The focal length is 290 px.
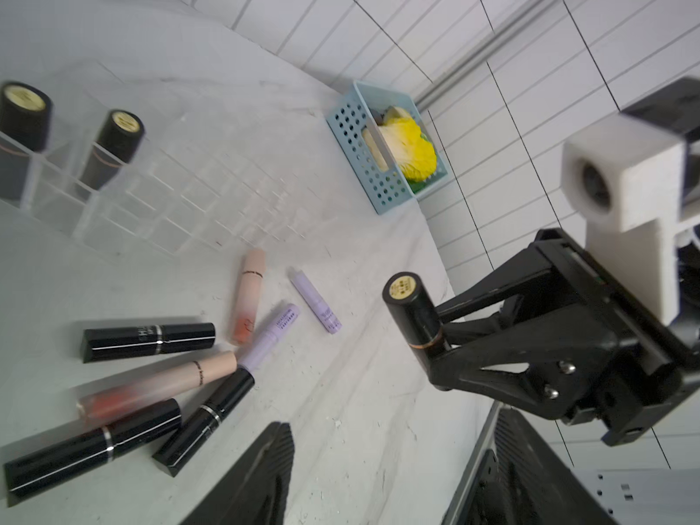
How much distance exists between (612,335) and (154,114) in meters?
0.39

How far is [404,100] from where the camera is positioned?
0.69 meters

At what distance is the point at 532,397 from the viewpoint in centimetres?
14.3

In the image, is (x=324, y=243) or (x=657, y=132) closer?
(x=657, y=132)

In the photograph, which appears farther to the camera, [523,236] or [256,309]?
[523,236]

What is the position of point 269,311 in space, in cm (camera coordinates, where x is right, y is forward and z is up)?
(-8.2, 31.8, -4.9)

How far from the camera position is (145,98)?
30.4 cm

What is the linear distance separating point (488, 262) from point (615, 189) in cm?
67.7

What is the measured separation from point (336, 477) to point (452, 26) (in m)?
0.75

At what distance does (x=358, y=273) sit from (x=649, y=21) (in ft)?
2.29

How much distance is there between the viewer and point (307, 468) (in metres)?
0.29

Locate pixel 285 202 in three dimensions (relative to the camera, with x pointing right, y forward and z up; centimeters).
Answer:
(-8.0, 39.2, 7.2)

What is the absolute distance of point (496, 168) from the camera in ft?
2.24

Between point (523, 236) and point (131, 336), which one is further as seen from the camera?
point (523, 236)

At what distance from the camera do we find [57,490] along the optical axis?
7.02 inches

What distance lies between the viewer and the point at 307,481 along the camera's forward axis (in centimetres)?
28.1

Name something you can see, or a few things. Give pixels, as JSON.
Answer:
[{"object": "clear organizer", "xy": [179, 200]}]

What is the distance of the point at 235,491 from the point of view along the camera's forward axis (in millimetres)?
69
